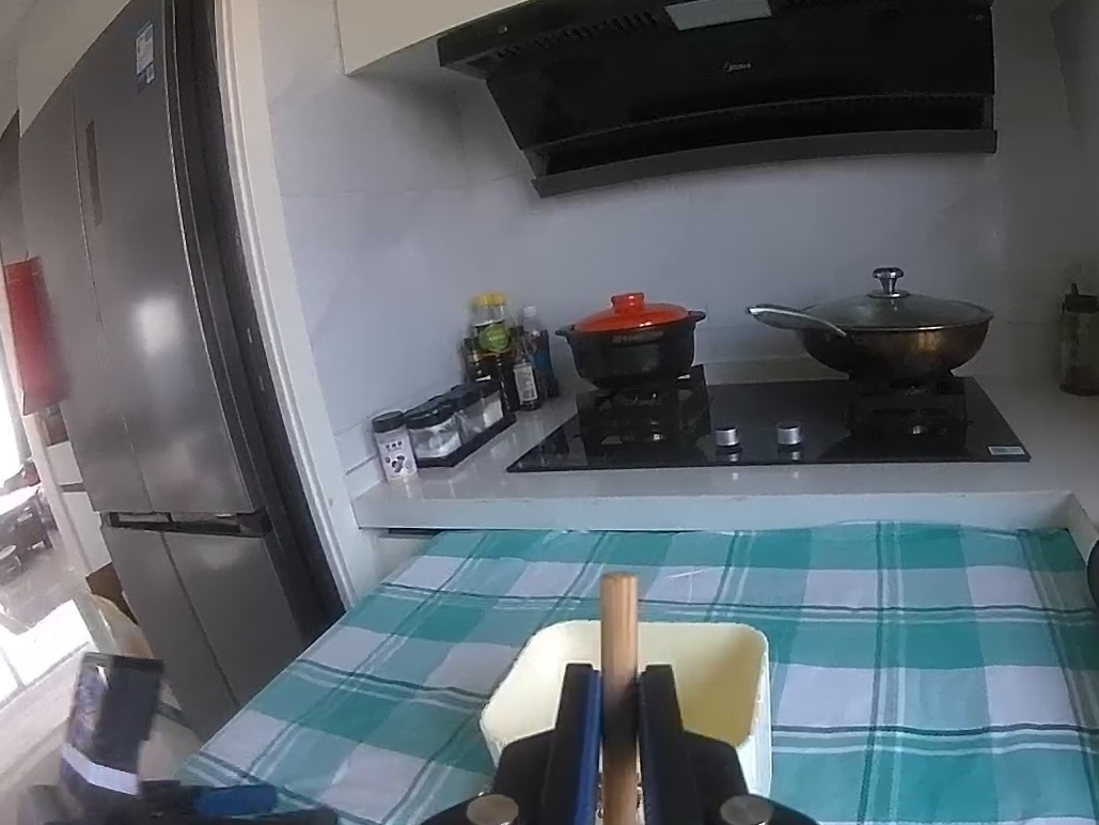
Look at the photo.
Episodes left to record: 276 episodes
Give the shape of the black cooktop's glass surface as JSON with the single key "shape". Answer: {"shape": "rectangular"}
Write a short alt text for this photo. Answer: A gripper holds a wooden stick over a container on a checked cloth in a kitchen.
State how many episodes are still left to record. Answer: 276 episodes
Does the red-lidded pot located at (x=631, y=341) fit in 40 centimeters of space side to side? (yes/no) Answer: Yes
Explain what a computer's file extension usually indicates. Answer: A file extension usually indicates the type of file, which helps the computer choose a program to open it.
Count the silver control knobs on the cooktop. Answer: Two knobs
What's the 3D distance the red-lidded pot located at (x=631, y=341) to the cream holder located at (x=733, y=678)? Answer: Roughly 69.5 centimeters
